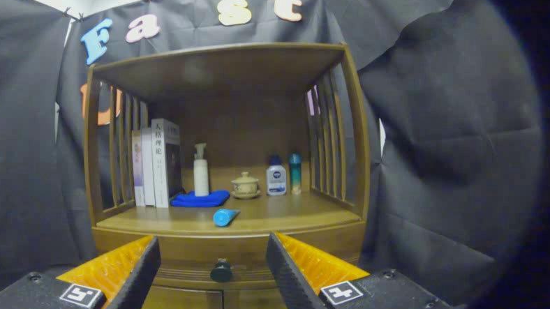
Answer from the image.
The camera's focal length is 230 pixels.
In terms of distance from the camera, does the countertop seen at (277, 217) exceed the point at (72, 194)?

no

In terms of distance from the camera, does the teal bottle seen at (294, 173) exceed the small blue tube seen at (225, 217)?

yes

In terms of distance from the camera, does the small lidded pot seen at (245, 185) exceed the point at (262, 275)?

yes

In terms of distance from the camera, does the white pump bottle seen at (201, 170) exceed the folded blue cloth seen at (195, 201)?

yes

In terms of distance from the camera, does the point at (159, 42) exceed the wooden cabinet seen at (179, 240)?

yes

